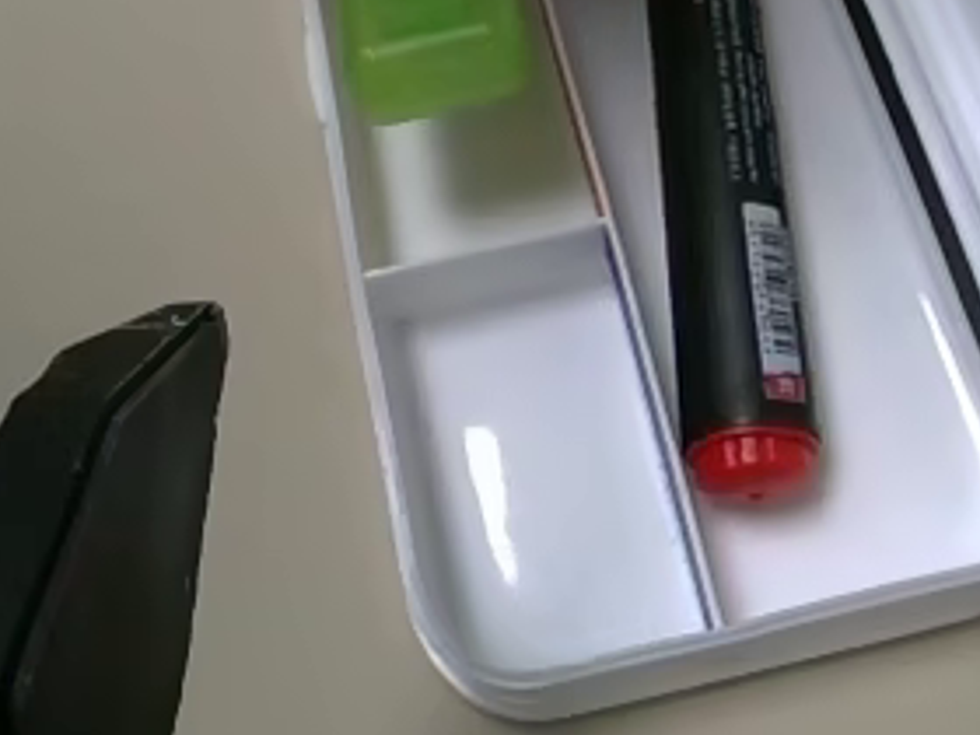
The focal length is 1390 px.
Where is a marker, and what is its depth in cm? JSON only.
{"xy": [736, 299], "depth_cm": 18.9}
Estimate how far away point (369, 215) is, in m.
0.215
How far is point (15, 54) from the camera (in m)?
0.239
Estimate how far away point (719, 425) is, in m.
0.183
